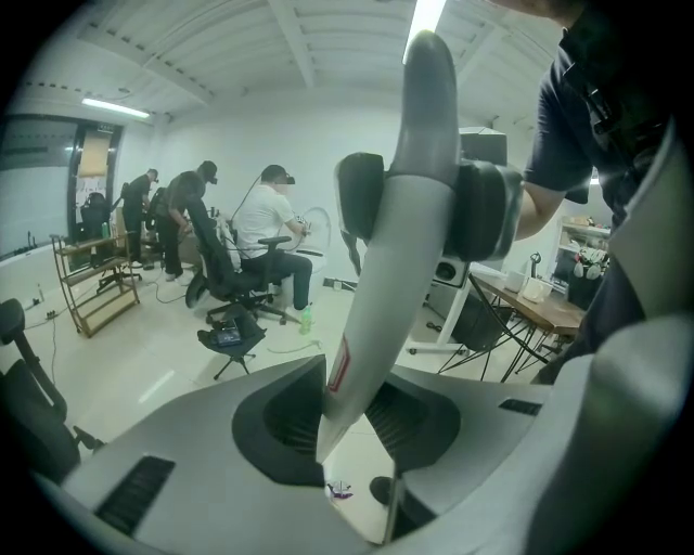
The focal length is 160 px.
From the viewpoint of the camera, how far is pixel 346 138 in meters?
1.672

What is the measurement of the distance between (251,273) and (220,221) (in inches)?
16.83

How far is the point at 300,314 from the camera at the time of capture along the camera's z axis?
1370mm

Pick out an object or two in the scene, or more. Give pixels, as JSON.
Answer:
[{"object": "small coloured scrap", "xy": [338, 491]}, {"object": "grey-white handle", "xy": [396, 250]}]

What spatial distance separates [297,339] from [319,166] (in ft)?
6.329

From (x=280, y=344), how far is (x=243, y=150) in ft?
8.204

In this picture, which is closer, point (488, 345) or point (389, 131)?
point (488, 345)

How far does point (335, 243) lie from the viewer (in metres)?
2.063

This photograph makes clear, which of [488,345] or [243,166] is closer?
[488,345]

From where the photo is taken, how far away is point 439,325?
156.6cm

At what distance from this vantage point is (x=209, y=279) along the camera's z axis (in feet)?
2.742

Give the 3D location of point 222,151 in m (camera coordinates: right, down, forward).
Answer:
(-1.748, -1.792, 1.750)

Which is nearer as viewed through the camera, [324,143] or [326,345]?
[326,345]

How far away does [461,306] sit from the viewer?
1046mm

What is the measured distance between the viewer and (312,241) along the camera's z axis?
5.821 ft

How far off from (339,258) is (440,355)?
155.0 cm

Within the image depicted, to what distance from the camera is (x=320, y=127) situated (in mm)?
1644

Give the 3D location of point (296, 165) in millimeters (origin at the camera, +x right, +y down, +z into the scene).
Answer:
(-568, -1354, 1805)
